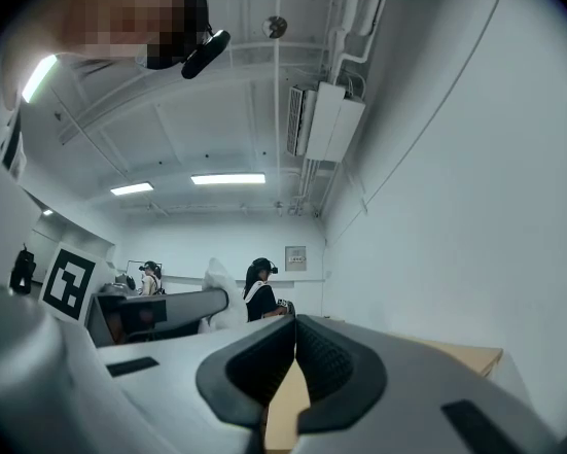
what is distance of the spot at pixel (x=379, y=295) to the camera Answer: 1.36 m
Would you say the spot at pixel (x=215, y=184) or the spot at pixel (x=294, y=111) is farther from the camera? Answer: The spot at pixel (x=215, y=184)
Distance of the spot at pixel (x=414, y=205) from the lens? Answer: 0.98 m
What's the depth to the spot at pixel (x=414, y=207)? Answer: 0.98 m
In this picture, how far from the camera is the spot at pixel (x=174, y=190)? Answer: 3.25 m
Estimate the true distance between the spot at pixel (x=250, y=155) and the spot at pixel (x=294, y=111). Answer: 1.38 m
